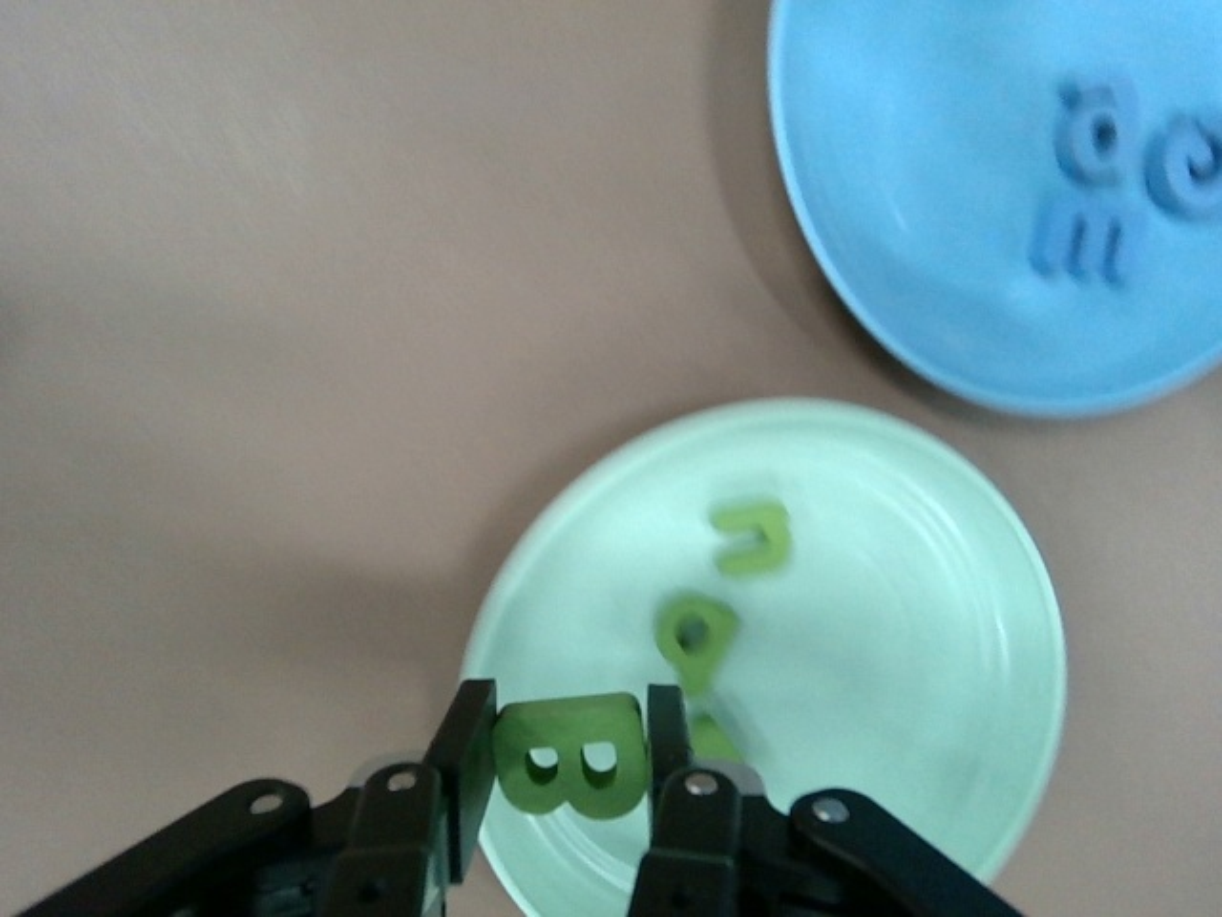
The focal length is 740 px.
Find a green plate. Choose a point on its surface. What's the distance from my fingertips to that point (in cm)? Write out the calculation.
Where the fingertips would meet: at (570, 746), depth ~ 16.4 cm
Green plate: at (892, 667), depth ~ 25.0 cm
Ahead = object depth - fingertip depth = 25.0 - 16.4 = 8.6 cm
Right of the fingertips ~ 10.4 cm
Down from the fingertips ~ 0.6 cm
Total distance = sqrt(ahead**2 + right**2 + down**2) = sqrt(8.6**2 + 10.4**2 + 0.6**2) = 13.5 cm
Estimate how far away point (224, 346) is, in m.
0.216
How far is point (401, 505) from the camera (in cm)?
23.0
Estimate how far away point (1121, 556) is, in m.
0.273
